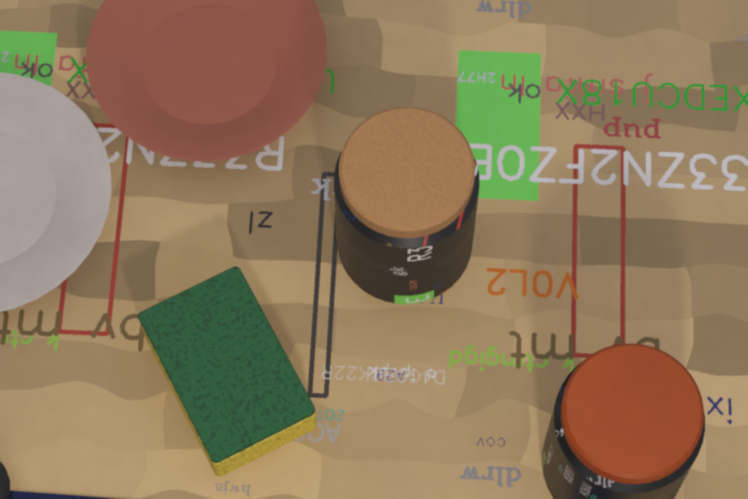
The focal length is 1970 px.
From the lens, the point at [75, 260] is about 1.3 metres away.
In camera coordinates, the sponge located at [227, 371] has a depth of 1.2 metres.
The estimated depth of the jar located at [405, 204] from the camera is 1.2 metres.
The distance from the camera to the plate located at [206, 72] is 1.3 metres.
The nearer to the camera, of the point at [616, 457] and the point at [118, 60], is the point at [616, 457].
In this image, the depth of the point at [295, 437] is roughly 1.2 metres.
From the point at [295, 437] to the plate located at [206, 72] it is 0.3 metres.
